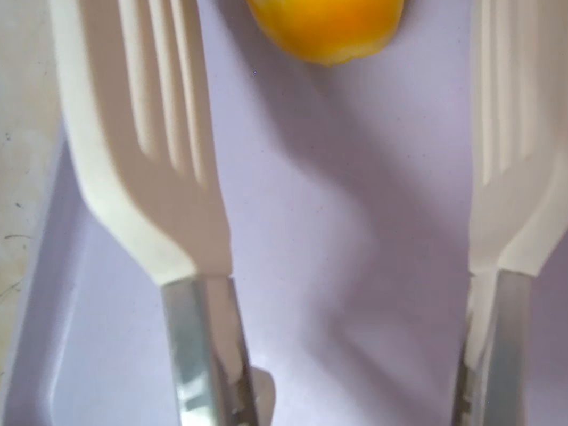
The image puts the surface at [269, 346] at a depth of 12.7 centimetres.
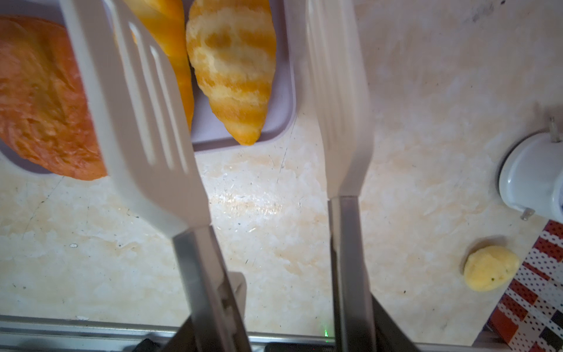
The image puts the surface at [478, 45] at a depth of 18.9 centimetres.
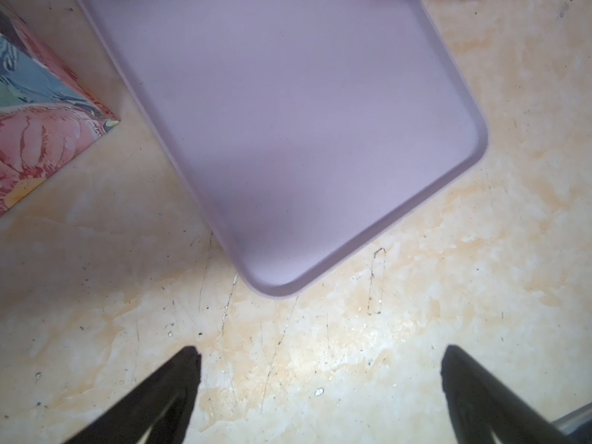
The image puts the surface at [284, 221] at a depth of 21.8 centimetres.
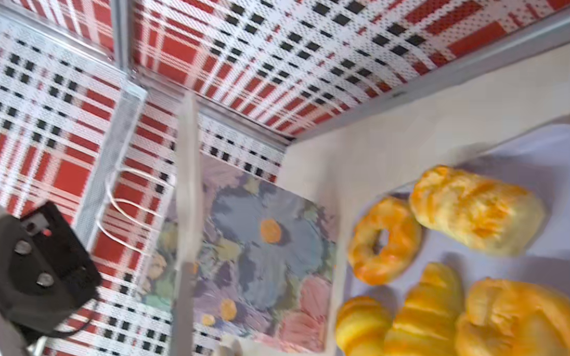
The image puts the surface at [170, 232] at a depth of 44.5 centimetres.
